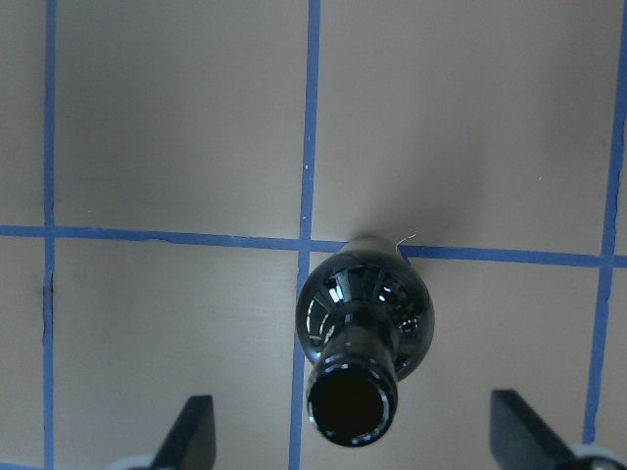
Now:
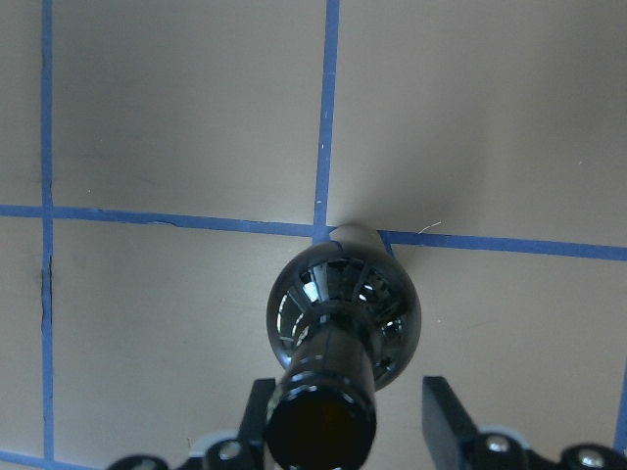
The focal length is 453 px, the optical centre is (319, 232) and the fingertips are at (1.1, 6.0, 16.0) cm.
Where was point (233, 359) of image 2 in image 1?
[225, 367]
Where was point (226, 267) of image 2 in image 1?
[219, 280]
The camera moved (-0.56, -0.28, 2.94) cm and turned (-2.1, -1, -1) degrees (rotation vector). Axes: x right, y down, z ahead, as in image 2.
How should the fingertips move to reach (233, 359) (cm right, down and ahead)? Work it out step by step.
Match in image 1: (225, 367)
Lens distortion: small
Without the rotation = (225, 367) rotated by (2.1, 1, 1) degrees = (232, 347)
Disparity in y = 347 - 359 = -12 px
Pixels from centre = 347 - 232 = 115 px
Depth = (focal length · move down - pixels from centre · move ahead) / disparity = (453 · (-0.28) - 115 · 2.94) / (-12) = (-126.84 - 338.1) / (-12) = -464.94 / (-12) = 38.7 cm
Right of the camera = (x - centre x) · depth / focal length = (233 - 319) · 38.7 / 453 = -7.3 cm
Down from the camera = (y - centre y) · depth / focal length = (359 - 232) · 38.7 / 453 = 10.8 cm
From the fingertips = (right, down, depth) - fingertips = (-7.3, 10.8, 38.7) - (1.1, 6.0, 16.0) = (-8.4, 4.8, 22.7) cm
Between the fingers? no
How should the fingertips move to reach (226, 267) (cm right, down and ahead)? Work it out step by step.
Match in image 1: (219, 280)
Lens distortion: small
Without the rotation = (219, 280) rotated by (2.1, 1, 1) degrees = (227, 261)
Disparity in y = 261 - 267 = -6 px, too small to triangulate
Depth by eye ≈ 37.6 cm
Right of the camera = (x - centre x) · depth / focal length = (226 - 319) · 37.6 / 453 = -7.7 cm
Down from the camera = (y - centre y) · depth / focal length = (267 - 232) · 37.6 / 453 = 2.9 cm
From the fingertips = (right, down, depth) - fingertips = (-7.7, 2.9, 37.6) - (1.1, 6.0, 16.0) = (-8.8, -3.1, 21.6) cm
Between the fingers? no
